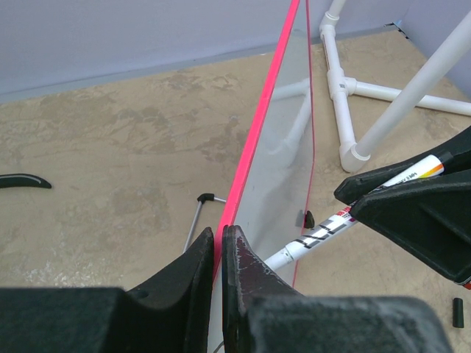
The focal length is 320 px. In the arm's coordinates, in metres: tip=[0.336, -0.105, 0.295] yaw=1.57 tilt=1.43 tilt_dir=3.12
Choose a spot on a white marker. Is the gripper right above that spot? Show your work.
White marker: at (427, 168)
Where the gripper would land: (196, 326)
Gap right in the picture ≈ 0.103 m
Gap up in the picture ≈ 0.032 m
Picture right, in the arm's axes = (cos(yaw), sin(yaw)) = (cos(1.57), sin(1.57)) = (0.001, 1.000)
Picture up, in the arm's axes = (-sin(yaw), cos(yaw)) = (-1.000, 0.001)
Move = gap right * picture right + gap up * picture up = 0.103 * (0.001, 1.000) + 0.032 * (-1.000, 0.001) = (-0.032, 0.103) m
Target = tip + move = (0.336, -0.105) + (-0.032, 0.103) = (0.304, -0.002) m
Length of the move = sqrt((-0.032)^2 + 0.103^2) = 0.108 m
Lined up (within 0.02 m)? 0.108 >= 0.02, so no
